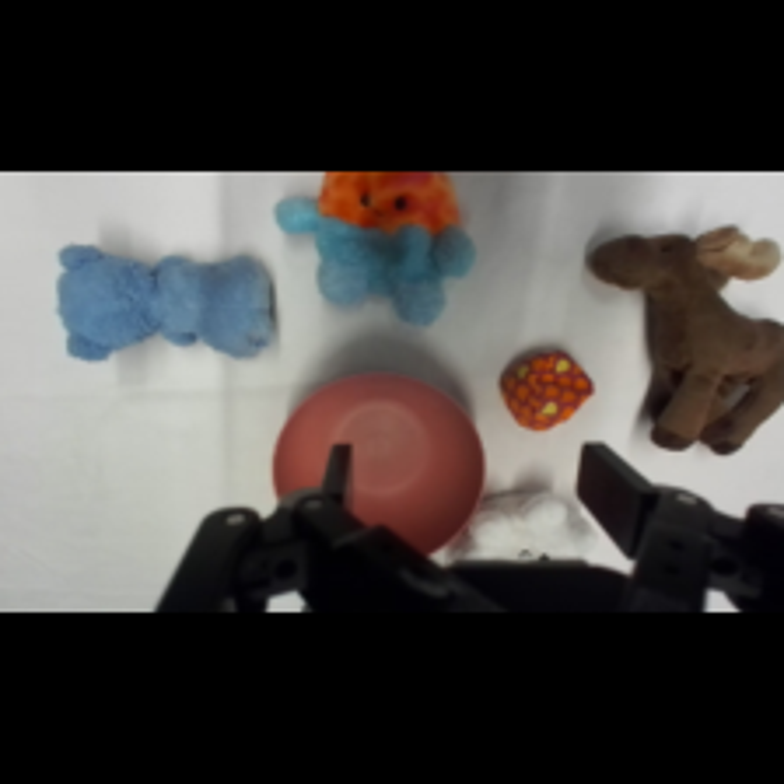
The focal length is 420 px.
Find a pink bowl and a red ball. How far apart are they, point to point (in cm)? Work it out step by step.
Pink bowl: at (379, 460), depth: about 40.9 cm
Red ball: at (547, 390), depth: about 35.0 cm
Offset across the image: about 15.6 cm
Depth offset = 40.9 - 35.0 = 5.9 cm
Distance = sqrt(offset across the image^2 + depth offset^2) = sqrt(15.6^2 + 5.9^2) = 16.7 cm
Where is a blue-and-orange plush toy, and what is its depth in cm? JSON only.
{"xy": [379, 236], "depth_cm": 30.4}
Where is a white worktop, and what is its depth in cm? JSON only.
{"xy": [106, 456], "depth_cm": 41.0}
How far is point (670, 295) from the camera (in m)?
0.333
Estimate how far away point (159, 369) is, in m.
0.388
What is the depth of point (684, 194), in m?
0.350
